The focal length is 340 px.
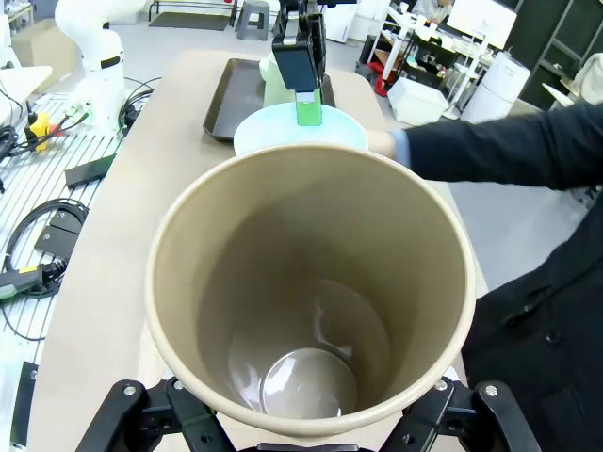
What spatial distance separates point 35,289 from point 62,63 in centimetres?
269.0

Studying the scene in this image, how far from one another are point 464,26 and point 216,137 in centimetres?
294.0

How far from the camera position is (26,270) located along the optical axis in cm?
47.4

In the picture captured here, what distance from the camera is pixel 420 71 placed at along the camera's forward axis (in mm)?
2560

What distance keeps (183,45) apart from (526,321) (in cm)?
348.1

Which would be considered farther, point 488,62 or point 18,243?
point 488,62

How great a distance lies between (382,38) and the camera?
3.040 metres

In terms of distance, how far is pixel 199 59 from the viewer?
0.866m

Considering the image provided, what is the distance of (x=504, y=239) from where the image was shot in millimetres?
2089

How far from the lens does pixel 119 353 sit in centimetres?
36.0

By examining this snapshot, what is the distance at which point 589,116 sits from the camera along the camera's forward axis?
0.319 m

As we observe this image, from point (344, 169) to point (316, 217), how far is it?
0.026 meters

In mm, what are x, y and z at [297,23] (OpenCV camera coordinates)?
(-7, -169, 236)

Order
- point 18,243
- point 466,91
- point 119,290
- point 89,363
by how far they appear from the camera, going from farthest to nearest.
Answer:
1. point 466,91
2. point 18,243
3. point 119,290
4. point 89,363

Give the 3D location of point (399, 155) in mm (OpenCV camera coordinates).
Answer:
(132, -112, 462)

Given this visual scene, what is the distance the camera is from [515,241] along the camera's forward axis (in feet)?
6.912

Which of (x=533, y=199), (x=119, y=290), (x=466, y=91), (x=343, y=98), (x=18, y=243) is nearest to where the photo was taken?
(x=119, y=290)

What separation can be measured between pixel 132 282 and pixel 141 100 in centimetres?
68.1

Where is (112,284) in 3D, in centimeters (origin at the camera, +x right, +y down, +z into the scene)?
(-26.5, 6.8, 41.3)

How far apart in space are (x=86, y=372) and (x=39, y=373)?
0.233 feet

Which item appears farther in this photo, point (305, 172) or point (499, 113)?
point (499, 113)

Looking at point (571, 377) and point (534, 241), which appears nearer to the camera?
point (571, 377)

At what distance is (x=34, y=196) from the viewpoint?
0.622 metres
